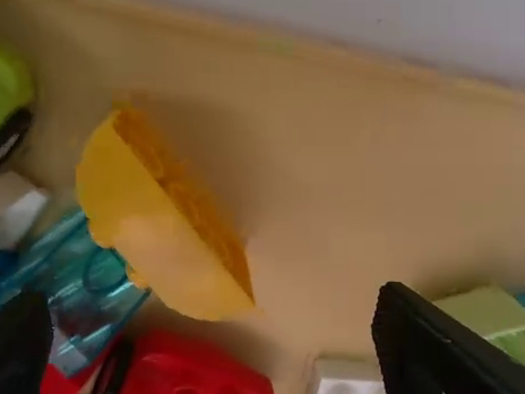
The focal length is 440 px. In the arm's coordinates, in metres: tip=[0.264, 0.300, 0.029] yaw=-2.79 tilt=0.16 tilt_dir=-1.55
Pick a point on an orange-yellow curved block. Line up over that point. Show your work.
Orange-yellow curved block: at (140, 199)
Spot straight below the gripper: (209, 254)
Offset right in the picture ≈ -0.018 m
Offset up in the picture ≈ 0.016 m
Picture right, in the arm's axes = (cos(yaw), sin(yaw)) = (cos(-2.79), sin(-2.79)) = (-0.939, -0.344)
Picture up, in the arm's axes = (-sin(yaw), cos(yaw)) = (0.344, -0.939)
Move = offset right × picture right + offset up × picture up = -0.018 × (-0.939, -0.344) + 0.016 × (0.344, -0.939) = (0.022, -0.009) m
Target = tip + move = (0.264, 0.300) + (0.022, -0.009) = (0.286, 0.291) m
Length of the move = √(0.022² + (-0.009)²) = 0.024 m
Lined up before moving (within 0.02 m)? 0.024 ≥ 0.02, so no
